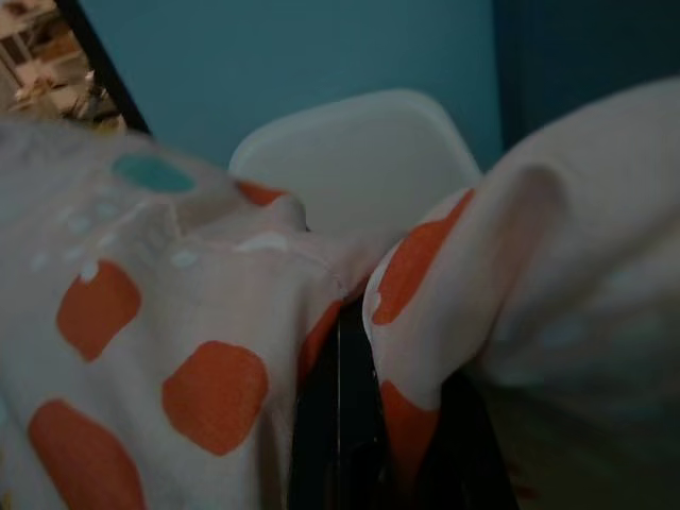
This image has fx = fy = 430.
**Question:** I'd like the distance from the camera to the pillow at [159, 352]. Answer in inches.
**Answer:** 3.2 in

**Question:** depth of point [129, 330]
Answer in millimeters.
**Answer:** 84 mm

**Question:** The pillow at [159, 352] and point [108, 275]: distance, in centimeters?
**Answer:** 2.5 cm

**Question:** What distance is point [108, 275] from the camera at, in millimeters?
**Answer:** 94 mm

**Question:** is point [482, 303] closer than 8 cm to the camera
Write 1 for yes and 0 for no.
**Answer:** 1

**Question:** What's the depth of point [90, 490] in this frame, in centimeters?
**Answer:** 7.5 cm

